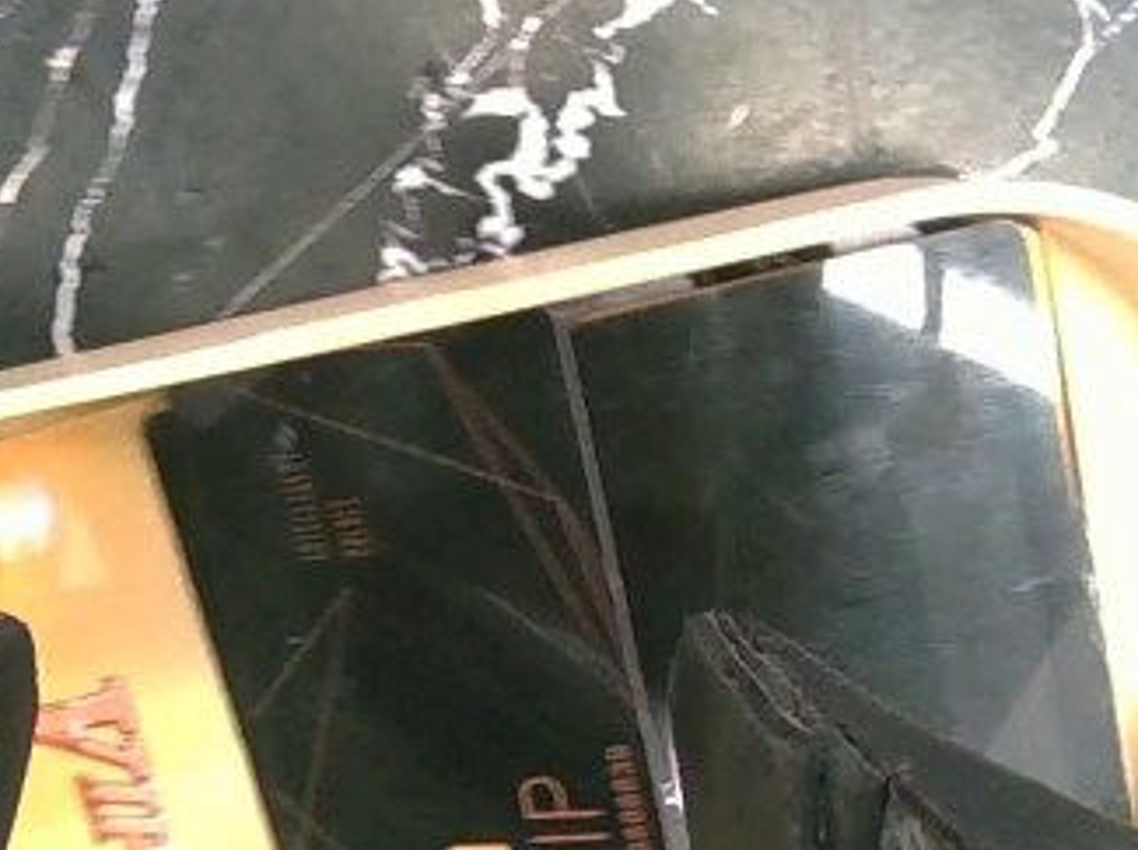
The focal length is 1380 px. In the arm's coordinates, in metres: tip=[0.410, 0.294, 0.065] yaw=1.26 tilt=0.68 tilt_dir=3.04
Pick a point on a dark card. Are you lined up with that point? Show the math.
Dark card: pixel (379, 501)
Going straight down, the gripper lands at: (388, 576)
Offset right in the image ≈ -0.001 m
Offset up in the image ≈ 0.009 m
Image right, in the arm's axes = (cos(yaw), sin(yaw)) = (cos(1.26), sin(1.26)) = (0.306, 0.952)
Image up, in the arm's axes = (-sin(yaw), cos(yaw)) = (-0.952, 0.306)
Move = offset right * image right + offset up * image up = -0.001 * (0.306, 0.952) + 0.009 * (-0.952, 0.306) = (-0.009, 0.002) m
New position = tip + move = (0.410, 0.294) + (-0.009, 0.002) = (0.401, 0.296) m
Length of the move = sqrt((-0.009)^2 + 0.002^2) = 0.009 m
Lined up (within 0.02 m)? 0.009 < 0.02, so yes
